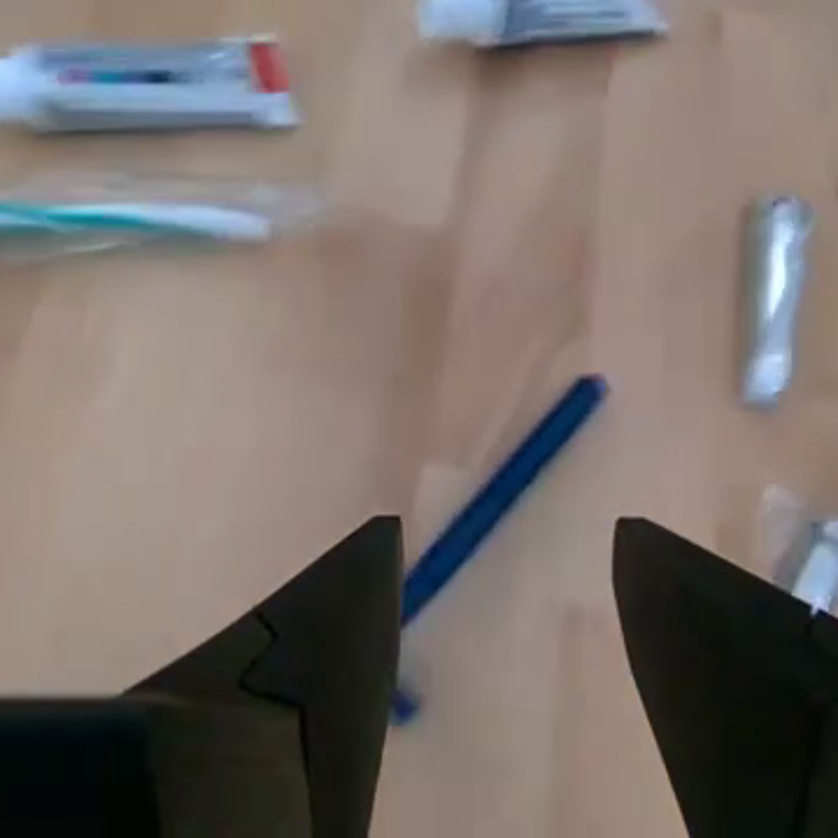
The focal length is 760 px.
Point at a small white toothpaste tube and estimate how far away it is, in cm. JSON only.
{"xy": [57, 89], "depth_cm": 22.0}
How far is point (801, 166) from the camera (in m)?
0.286
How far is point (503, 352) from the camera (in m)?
0.237
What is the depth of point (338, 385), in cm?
22.4
